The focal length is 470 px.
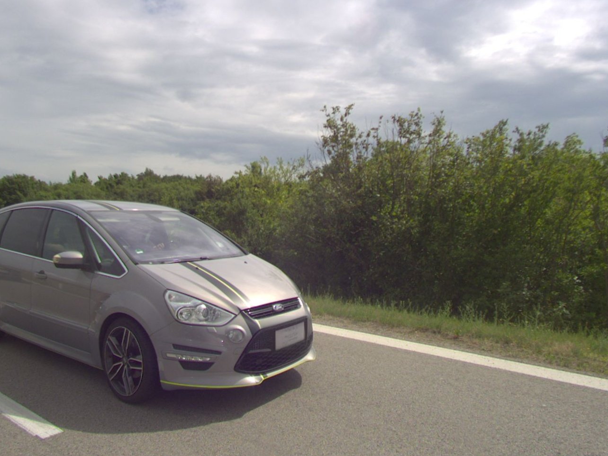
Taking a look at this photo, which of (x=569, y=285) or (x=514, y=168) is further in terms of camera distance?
(x=569, y=285)

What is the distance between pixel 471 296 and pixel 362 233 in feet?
9.73

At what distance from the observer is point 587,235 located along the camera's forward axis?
1070 cm

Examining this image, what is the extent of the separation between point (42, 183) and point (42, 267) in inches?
2967

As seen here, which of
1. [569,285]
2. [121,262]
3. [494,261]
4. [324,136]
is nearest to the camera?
[121,262]

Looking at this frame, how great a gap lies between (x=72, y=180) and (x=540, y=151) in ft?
240

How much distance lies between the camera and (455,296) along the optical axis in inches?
439

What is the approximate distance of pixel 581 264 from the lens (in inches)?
413

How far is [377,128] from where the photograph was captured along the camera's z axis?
12.0m

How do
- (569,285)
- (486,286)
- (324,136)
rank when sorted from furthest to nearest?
(324,136), (569,285), (486,286)

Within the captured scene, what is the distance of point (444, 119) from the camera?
11.4 m

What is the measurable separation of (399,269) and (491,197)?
8.59ft

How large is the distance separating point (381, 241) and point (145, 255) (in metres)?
7.47

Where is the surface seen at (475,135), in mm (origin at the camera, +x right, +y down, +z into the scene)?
(3737, -1991, 10959)

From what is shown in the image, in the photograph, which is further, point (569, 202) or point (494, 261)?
point (569, 202)

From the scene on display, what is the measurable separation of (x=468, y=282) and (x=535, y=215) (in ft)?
6.24

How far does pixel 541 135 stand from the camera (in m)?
11.4

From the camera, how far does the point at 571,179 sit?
34.1ft

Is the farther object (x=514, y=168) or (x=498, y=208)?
(x=498, y=208)

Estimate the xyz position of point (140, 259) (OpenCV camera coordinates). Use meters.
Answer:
(-1.63, 0.31, 4.55)

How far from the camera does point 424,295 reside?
1128 centimetres

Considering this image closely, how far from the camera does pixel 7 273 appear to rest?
4664mm

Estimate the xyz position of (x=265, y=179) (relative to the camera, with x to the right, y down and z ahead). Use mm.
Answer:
(-1555, -1854, 18526)
